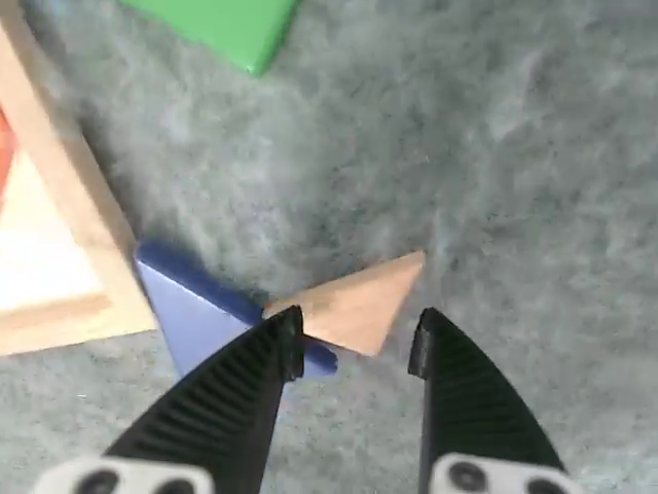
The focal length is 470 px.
### How far off is the spot at pixel (293, 171) from whoever took this picture?
11.4 centimetres.

### How much distance separates the camera from the spot at pixel (295, 147)?
11.0 centimetres.

### The spot at pixel (517, 56) from the spot at pixel (216, 35), distance?
6.2 centimetres.

### Does the spot at pixel (365, 385) lie beyond 20 centimetres of the camera?
No.

### Need depth of the spot at pixel (216, 35) from the camera.
9.4 centimetres.

### What's the distance to the spot at pixel (185, 429) from the camera position?
8.3 centimetres.

